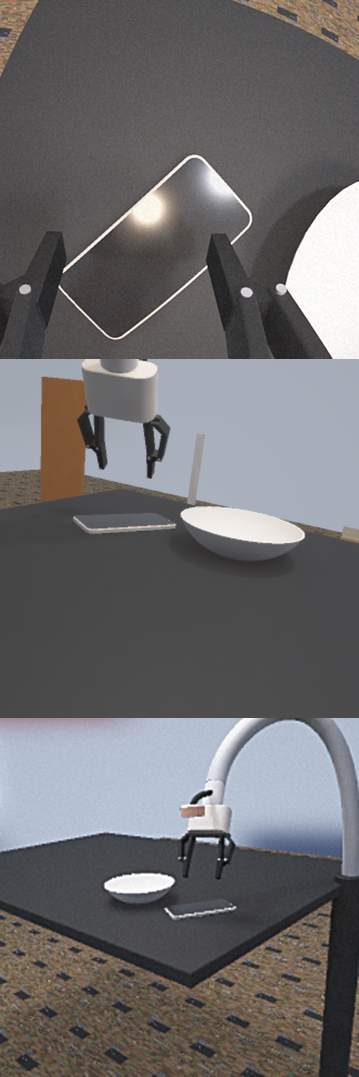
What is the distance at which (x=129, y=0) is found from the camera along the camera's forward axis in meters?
0.230

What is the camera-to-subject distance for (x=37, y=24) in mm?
218

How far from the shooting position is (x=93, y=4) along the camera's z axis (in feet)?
0.741

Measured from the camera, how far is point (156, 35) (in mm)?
231

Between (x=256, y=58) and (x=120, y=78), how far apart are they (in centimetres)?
12.6

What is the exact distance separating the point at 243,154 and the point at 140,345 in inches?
7.29

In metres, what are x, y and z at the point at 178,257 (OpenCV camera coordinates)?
(0.000, 0.060, 0.212)

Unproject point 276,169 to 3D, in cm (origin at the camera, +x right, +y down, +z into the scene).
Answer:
(8.4, -0.9, 23.5)

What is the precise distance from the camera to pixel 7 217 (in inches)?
8.08

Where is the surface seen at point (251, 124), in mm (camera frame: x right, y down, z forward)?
(63, -47, 235)

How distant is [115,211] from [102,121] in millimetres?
74

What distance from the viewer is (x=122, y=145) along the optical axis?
22.1cm

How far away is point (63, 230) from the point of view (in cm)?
21.1

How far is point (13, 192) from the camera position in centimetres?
20.7

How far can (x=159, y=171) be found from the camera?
223 mm
